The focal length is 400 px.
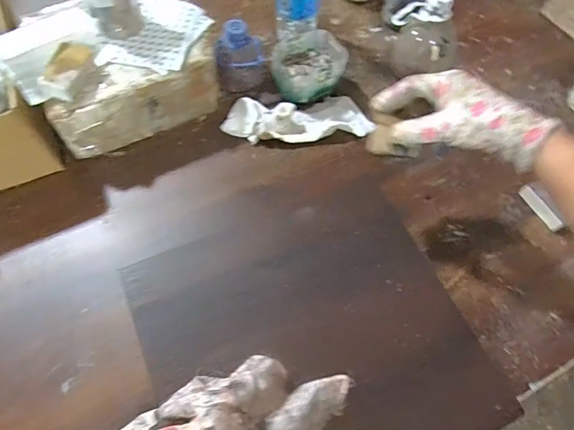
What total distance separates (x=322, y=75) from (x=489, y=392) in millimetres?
442

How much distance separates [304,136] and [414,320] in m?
0.313

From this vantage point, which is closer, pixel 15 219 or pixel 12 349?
pixel 12 349

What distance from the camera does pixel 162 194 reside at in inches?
21.50

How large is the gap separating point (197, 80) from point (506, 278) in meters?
0.482

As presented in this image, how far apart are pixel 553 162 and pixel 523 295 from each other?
0.774 ft

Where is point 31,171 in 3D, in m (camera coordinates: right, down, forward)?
(-0.335, -0.057, 0.521)

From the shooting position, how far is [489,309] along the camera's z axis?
49.4cm

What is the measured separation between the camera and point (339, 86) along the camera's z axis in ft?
2.087

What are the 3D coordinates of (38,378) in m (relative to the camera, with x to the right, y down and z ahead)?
(-0.270, 0.178, 0.432)

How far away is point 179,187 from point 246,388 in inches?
13.33

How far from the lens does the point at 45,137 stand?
49.7cm

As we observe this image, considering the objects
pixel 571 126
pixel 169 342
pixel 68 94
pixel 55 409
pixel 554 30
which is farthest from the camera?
pixel 554 30

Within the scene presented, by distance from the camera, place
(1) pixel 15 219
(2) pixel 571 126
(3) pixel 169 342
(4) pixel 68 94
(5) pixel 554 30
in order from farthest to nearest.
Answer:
(5) pixel 554 30 → (2) pixel 571 126 → (1) pixel 15 219 → (4) pixel 68 94 → (3) pixel 169 342

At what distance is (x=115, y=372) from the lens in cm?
44.6

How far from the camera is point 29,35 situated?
0.491 m

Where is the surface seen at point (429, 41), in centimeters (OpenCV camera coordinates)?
(20.9, -25.7, 58.5)

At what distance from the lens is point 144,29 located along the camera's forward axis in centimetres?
53.6

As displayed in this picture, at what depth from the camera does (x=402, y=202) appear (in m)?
0.558

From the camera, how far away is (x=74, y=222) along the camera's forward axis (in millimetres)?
521

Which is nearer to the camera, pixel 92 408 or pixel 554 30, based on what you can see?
pixel 92 408

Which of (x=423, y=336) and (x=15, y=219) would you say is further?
(x=15, y=219)

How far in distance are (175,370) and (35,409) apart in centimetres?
19.1
